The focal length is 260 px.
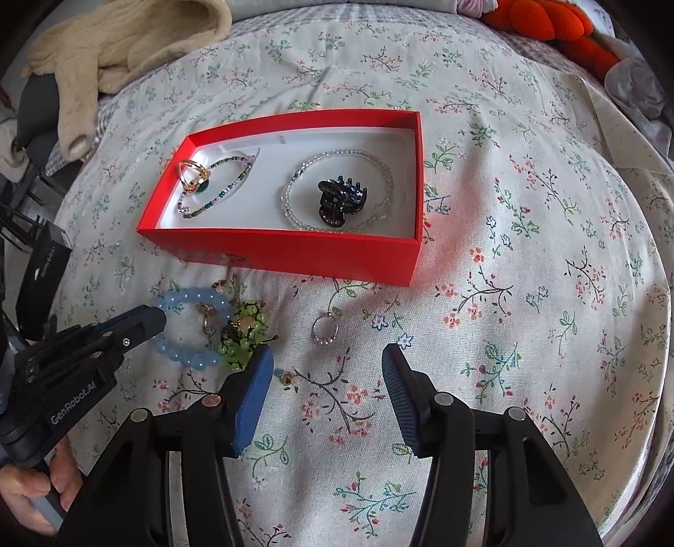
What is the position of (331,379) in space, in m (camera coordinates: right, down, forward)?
(0.001, 0.054, 0.142)

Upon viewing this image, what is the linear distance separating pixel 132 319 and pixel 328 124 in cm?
17.3

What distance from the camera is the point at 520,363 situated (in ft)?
0.418

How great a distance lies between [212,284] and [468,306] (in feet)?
0.586

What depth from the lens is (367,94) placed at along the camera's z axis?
0.695ft

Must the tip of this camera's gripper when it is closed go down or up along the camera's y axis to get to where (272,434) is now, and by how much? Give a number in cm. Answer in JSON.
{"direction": "down", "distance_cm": 5.1}

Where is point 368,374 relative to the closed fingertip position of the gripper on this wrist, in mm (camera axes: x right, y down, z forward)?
(21, 14, 10)

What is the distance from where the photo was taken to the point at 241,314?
164 millimetres

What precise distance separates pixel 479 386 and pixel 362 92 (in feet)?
0.926

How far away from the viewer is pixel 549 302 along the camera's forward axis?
0.133 meters

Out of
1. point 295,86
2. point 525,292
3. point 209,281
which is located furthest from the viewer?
point 295,86

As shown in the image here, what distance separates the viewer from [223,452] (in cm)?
6.0

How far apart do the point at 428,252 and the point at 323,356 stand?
9.2cm

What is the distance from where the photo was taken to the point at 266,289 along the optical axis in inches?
6.60

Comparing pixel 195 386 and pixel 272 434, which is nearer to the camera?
pixel 272 434

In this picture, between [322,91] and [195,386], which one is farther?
[322,91]

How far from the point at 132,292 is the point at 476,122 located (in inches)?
14.28

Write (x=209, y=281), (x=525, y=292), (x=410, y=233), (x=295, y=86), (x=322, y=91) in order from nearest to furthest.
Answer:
1. (x=410, y=233)
2. (x=525, y=292)
3. (x=209, y=281)
4. (x=322, y=91)
5. (x=295, y=86)

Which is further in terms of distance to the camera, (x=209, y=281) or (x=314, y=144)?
(x=209, y=281)

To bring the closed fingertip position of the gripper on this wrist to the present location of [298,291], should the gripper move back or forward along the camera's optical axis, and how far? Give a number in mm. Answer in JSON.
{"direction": "forward", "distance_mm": 31}

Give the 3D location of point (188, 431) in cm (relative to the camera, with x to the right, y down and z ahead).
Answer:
(-4.2, 4.3, 5.9)

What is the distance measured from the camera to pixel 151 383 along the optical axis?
0.159m

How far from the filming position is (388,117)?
130mm

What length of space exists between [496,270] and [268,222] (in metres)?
0.149

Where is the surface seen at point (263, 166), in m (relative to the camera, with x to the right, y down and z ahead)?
(-0.045, -0.081, 0.160)

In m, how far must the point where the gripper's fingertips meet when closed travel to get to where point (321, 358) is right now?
0.020

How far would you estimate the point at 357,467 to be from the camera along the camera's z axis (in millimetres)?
117
